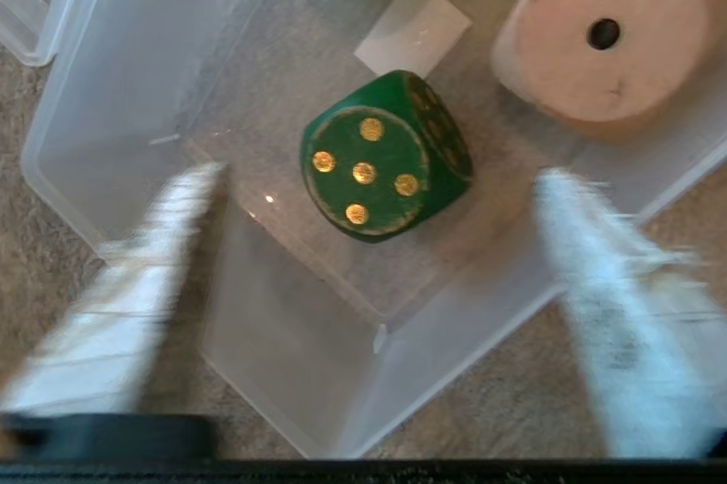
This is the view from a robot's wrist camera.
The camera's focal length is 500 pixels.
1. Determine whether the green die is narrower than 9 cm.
yes
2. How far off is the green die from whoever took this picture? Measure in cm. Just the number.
17.9
